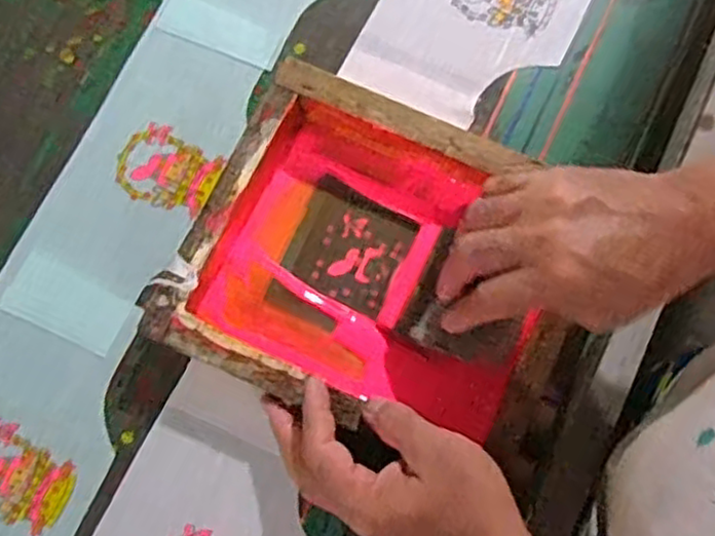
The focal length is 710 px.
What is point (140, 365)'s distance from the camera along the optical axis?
1.684 ft

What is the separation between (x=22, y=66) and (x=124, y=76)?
0.285 ft

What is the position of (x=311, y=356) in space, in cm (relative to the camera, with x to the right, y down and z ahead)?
(-3.3, 6.4, 51.2)

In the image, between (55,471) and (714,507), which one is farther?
(55,471)

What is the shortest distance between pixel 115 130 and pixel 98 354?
17.6 cm

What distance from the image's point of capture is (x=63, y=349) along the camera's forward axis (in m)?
0.512

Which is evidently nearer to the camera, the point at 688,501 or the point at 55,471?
the point at 688,501

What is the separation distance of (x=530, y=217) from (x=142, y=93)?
13.02 inches

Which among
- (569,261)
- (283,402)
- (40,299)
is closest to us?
(569,261)

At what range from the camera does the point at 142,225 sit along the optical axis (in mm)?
536

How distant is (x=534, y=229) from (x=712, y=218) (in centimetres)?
9.6

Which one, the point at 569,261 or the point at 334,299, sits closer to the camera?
the point at 569,261

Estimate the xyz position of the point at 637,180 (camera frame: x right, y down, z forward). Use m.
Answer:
(0.164, -0.051, 0.415)

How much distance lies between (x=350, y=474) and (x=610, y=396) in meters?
0.206

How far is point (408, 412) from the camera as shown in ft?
1.440

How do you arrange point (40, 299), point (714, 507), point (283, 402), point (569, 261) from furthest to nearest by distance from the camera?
point (40, 299)
point (283, 402)
point (569, 261)
point (714, 507)

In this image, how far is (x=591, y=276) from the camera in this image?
1.282ft

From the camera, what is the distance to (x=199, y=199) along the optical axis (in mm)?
540

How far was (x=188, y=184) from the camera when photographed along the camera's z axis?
0.543 metres

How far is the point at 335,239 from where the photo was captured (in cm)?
53.2

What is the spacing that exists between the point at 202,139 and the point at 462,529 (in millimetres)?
340

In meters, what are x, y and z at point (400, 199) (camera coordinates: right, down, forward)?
(0.032, -0.052, 0.537)

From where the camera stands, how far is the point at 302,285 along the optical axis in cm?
52.5
